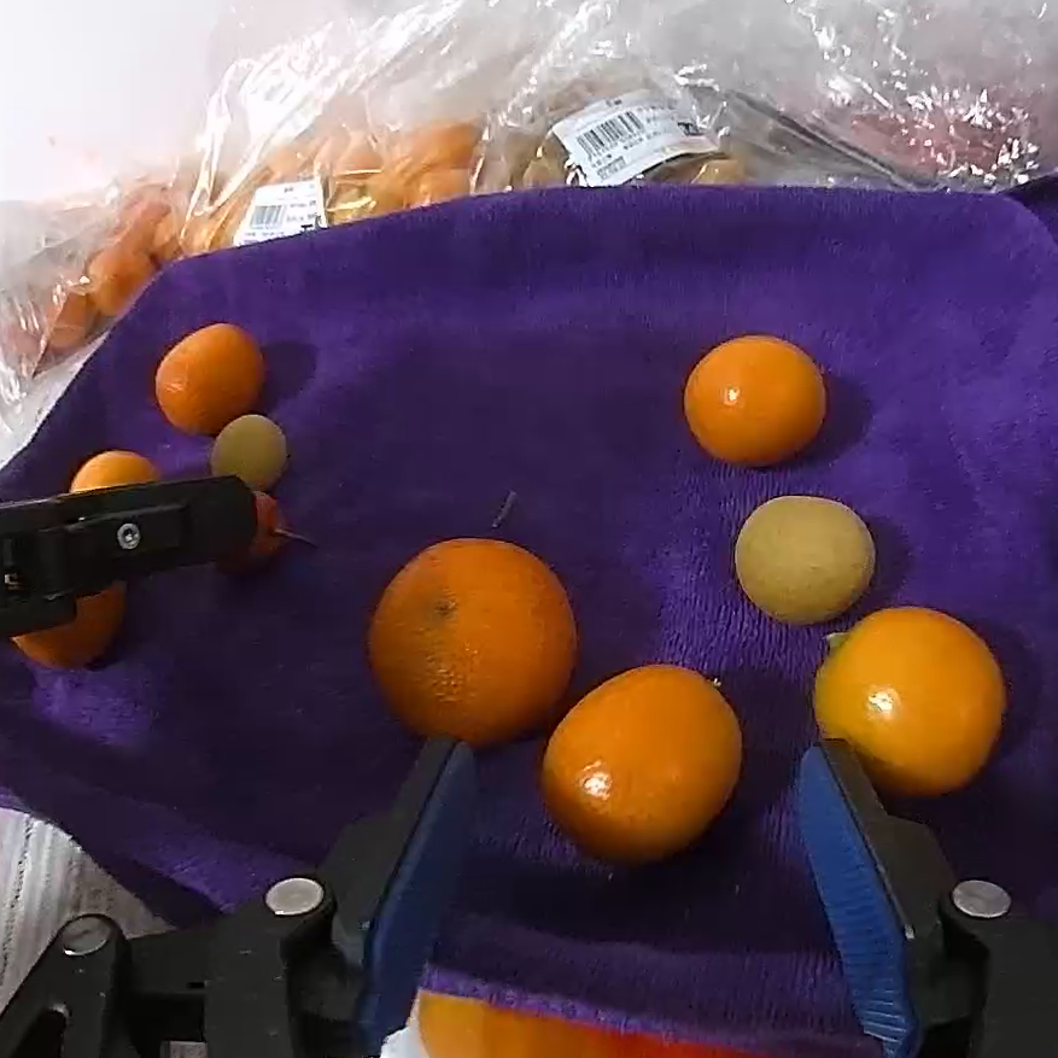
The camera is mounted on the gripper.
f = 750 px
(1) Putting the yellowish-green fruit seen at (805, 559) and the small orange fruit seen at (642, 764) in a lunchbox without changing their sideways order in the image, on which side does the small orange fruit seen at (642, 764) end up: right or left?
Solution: Left.
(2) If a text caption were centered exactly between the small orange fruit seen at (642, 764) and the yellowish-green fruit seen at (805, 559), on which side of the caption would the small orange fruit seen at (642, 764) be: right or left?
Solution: Left.
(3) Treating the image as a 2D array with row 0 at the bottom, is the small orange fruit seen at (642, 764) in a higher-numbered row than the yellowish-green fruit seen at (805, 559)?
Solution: No.
